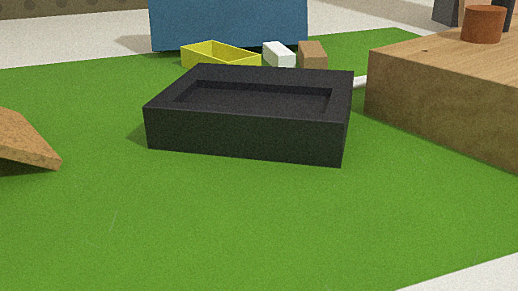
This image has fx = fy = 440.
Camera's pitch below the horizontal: 27 deg
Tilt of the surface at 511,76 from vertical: 90 deg
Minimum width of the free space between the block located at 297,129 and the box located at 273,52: 7.4 cm
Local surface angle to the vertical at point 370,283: 90 deg
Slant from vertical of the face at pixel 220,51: 0 deg
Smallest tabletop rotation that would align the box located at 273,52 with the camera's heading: 15 deg
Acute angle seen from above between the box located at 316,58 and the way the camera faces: 0 deg
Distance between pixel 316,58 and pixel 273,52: 4.7 cm
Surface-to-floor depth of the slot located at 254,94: 0.6 cm
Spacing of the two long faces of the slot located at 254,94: 4.3 cm
